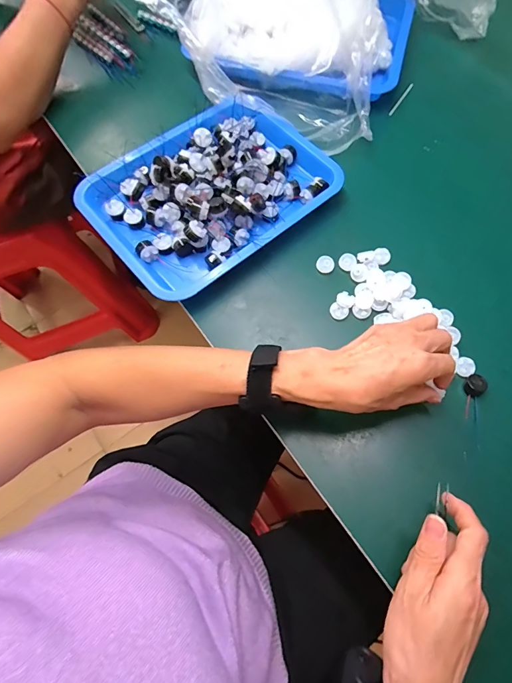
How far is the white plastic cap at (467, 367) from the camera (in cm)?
40.1
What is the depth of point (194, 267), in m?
0.434
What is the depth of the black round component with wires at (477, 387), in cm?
39.0
